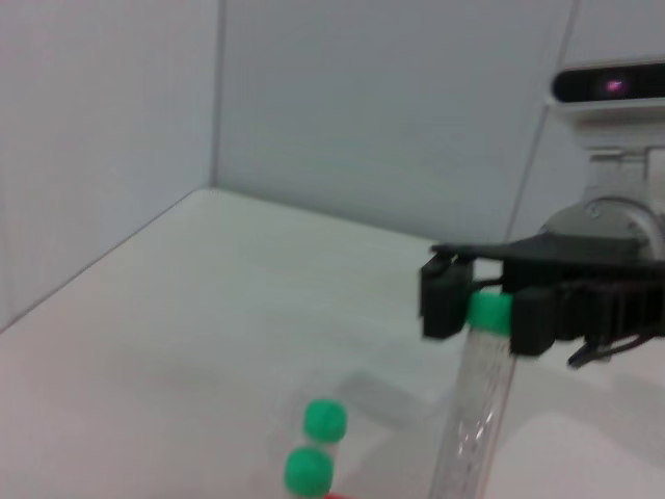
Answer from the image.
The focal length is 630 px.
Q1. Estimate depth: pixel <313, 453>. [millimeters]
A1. 279 mm.

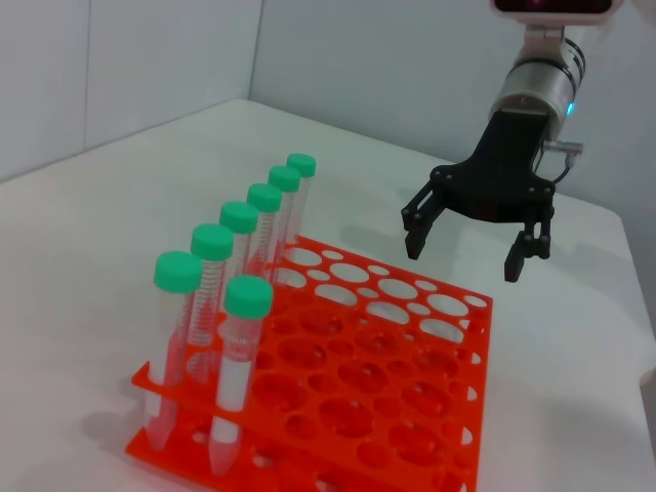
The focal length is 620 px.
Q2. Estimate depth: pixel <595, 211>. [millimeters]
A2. 856 mm.

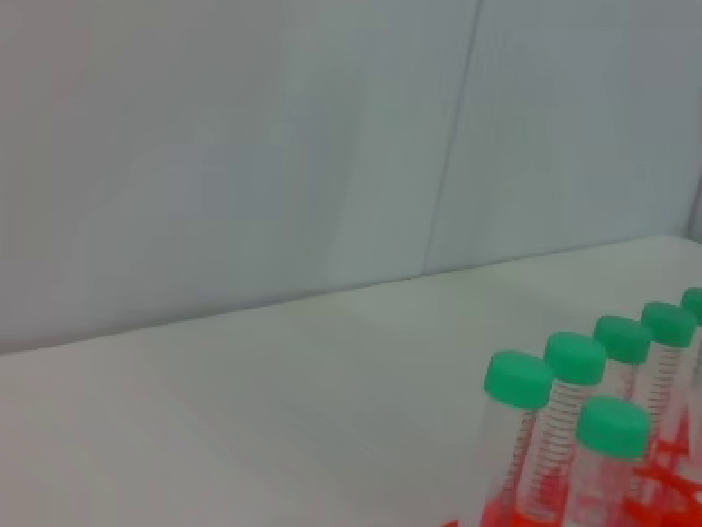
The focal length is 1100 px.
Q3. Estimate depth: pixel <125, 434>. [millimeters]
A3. 504 mm.

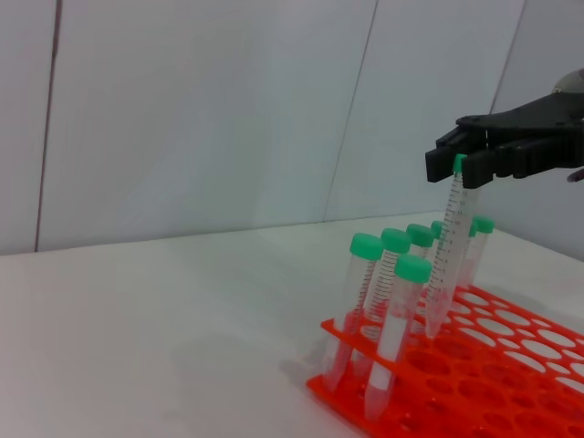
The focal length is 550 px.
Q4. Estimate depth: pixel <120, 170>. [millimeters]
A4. 547 mm.

